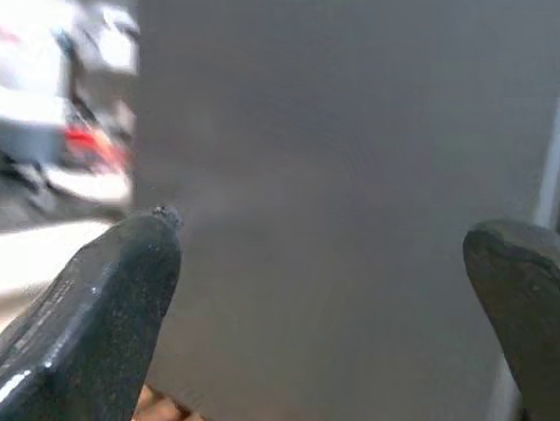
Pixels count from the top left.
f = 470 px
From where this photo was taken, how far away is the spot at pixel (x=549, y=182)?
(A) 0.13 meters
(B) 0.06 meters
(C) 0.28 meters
(C) 0.28 meters
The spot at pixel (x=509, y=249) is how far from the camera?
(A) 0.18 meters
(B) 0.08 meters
(B) 0.08 meters
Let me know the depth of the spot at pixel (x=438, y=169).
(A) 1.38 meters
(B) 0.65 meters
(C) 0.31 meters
(C) 0.31 meters
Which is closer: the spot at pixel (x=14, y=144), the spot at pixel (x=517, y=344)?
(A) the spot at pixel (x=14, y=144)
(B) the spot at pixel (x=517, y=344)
(B) the spot at pixel (x=517, y=344)
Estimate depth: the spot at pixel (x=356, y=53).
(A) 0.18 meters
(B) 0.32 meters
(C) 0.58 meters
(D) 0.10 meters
(B) 0.32 meters
